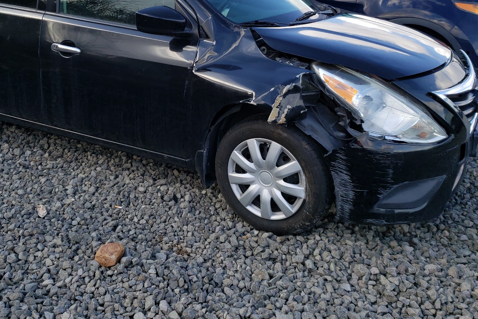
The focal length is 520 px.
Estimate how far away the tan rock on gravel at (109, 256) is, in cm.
298.2
